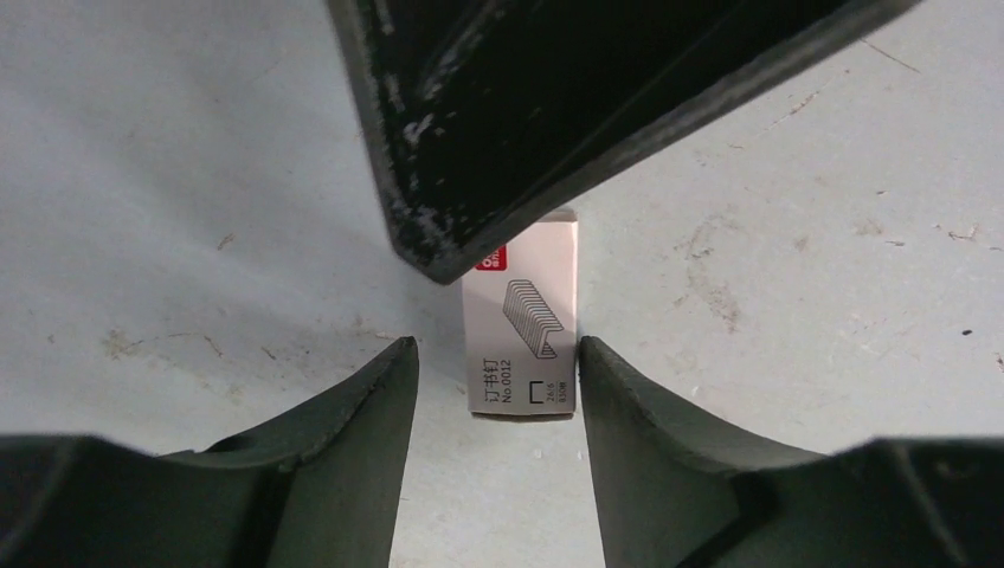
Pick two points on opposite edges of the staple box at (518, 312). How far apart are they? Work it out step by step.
Actual size: about 2.9 cm
Edge pixels: (463, 312), (575, 312)
Size in the image = 575 - 463 = 112 px
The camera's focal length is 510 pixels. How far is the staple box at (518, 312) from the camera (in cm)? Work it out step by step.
Distance = focal length * actual size / size in the image = 510 * 2.9 / 112 = 13.2 cm
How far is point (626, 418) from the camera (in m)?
0.09
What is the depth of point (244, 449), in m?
0.07
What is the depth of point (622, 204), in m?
0.14
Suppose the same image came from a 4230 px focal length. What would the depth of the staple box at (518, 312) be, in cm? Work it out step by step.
Distance = focal length * actual size / size in the image = 4230 * 2.9 / 112 = 109.5 cm
